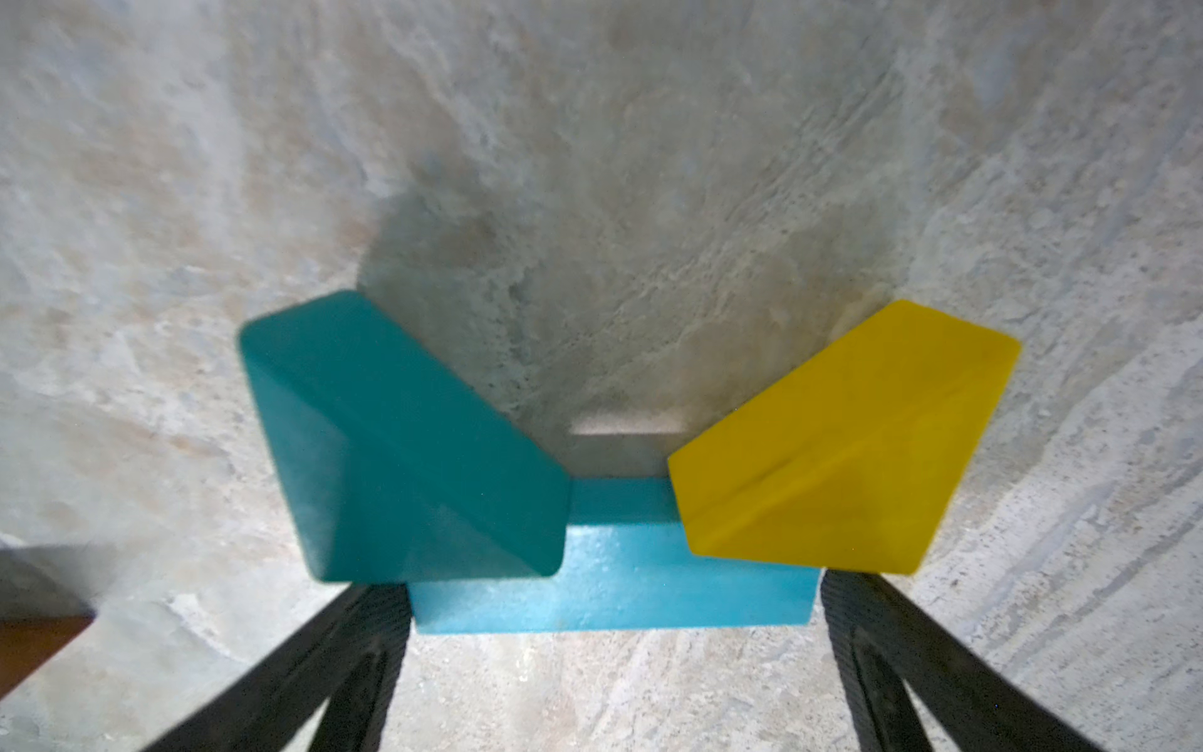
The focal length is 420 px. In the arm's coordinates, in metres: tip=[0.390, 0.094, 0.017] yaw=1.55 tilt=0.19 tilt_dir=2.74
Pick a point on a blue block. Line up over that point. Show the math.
Blue block: at (632, 581)
Where the gripper would land: (613, 613)
Error right in the picture ≈ 0.004 m
Error up in the picture ≈ 0.012 m
Picture right, in the arm's axes = (cos(yaw), sin(yaw)) = (cos(1.55), sin(1.55)) = (0.021, 1.000)
Picture up, in the arm's axes = (-sin(yaw), cos(yaw)) = (-1.000, 0.021)
Move = error right × picture right + error up × picture up = 0.004 × (0.021, 1.000) + 0.012 × (-1.000, 0.021) = (-0.012, 0.004) m
Goal = tip + move = (0.390, 0.094) + (-0.012, 0.004) = (0.378, 0.098) m
Length of the move = √((-0.012)² + 0.004²) = 0.013 m
Lined up to begin with (within 0.02 m)? 0.013 < 0.02, so yes
